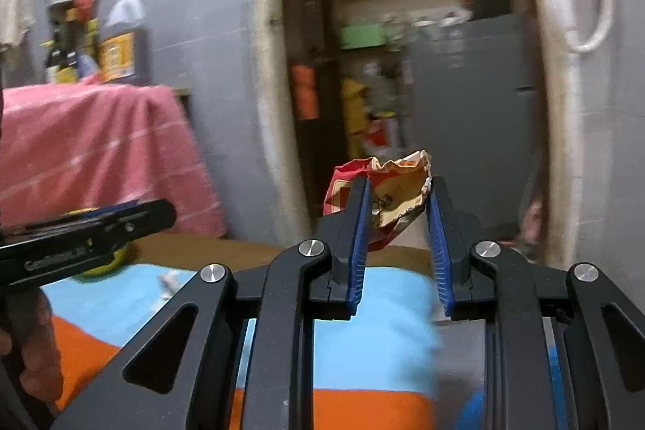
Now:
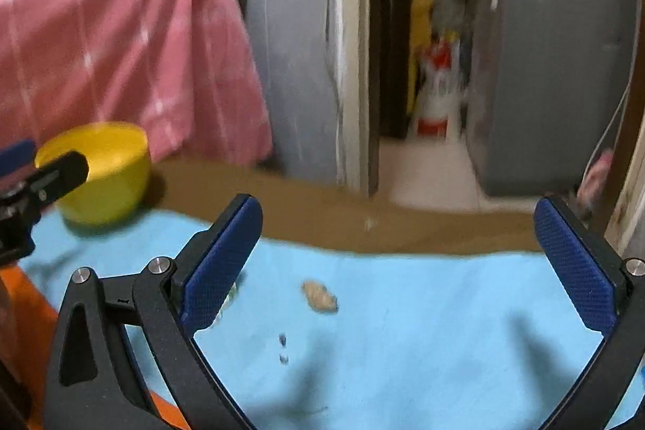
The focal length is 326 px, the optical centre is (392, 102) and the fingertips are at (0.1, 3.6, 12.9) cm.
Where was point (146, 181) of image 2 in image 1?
[127, 250]
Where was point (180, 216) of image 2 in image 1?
[152, 265]
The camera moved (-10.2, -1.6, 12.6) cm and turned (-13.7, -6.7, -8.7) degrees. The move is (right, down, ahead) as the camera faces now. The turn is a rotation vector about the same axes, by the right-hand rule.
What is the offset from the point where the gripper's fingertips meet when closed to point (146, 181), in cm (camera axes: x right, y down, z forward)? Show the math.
Same point in image 1: (127, 250)
Lens distortion: too large to triangulate
Depth by eye: about 24.1 cm
Right of the camera: about -23.7 cm
Down from the camera: about 7.7 cm
From the fingertips = (right, down, depth) - fingertips = (-23.7, 7.7, 24.1) - (0.1, 3.6, 12.9) = (-23.8, 4.1, 11.2) cm
Between the fingers? no
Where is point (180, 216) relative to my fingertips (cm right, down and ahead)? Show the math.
Same point in image 1: (152, 265)
Lens distortion: too large to triangulate
Depth by eye: about 23.4 cm
Right of the camera: about -19.0 cm
Down from the camera: about 10.2 cm
From the fingertips = (right, down, depth) - fingertips = (-19.0, 10.2, 23.4) - (0.1, 3.6, 12.9) = (-19.1, 6.6, 10.5) cm
Between the fingers? no
